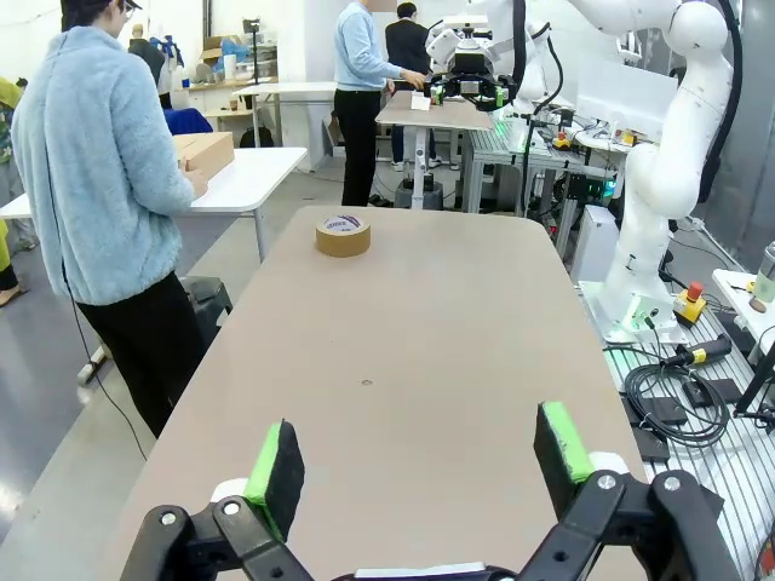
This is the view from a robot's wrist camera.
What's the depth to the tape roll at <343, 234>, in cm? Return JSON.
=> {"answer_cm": 83.1}
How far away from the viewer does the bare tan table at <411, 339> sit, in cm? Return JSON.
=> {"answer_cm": 64.2}
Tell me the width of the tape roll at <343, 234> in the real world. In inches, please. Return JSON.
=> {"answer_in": 4.2}
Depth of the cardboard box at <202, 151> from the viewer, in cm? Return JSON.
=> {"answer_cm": 121.5}
